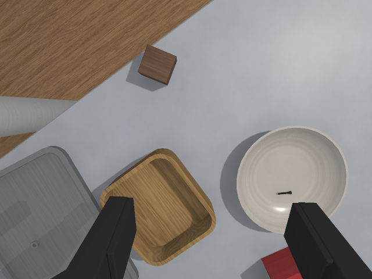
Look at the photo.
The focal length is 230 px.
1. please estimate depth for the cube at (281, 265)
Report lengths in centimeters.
around 33.8cm
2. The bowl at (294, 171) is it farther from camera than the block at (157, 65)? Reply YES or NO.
YES
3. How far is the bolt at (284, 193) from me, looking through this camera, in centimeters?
around 34.7cm
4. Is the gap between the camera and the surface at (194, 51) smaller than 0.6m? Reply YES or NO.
YES
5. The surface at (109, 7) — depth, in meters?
around 1.072m
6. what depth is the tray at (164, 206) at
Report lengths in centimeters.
around 35.1cm
